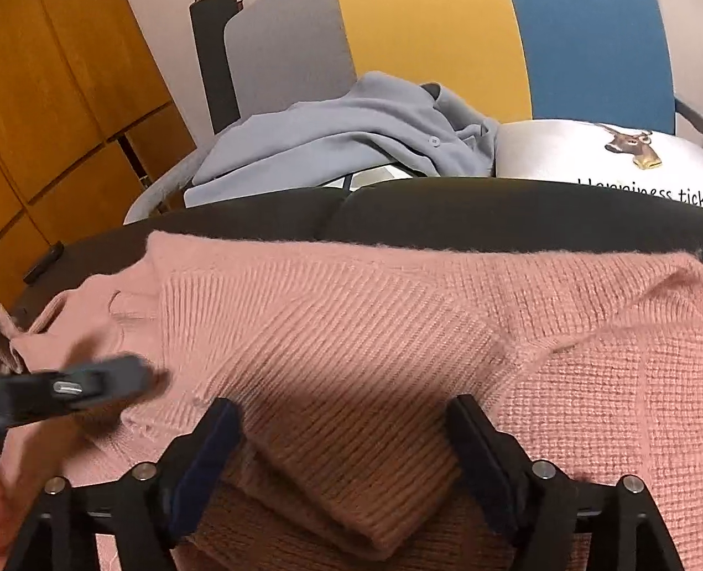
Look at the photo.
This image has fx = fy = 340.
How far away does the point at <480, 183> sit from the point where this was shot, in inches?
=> 10 in
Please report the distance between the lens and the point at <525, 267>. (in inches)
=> 5 in
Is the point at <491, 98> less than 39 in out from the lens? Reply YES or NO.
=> YES
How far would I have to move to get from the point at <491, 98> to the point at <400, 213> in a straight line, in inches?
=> 22 in
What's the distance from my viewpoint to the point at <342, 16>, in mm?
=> 603 mm
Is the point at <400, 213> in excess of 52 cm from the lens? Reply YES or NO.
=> NO
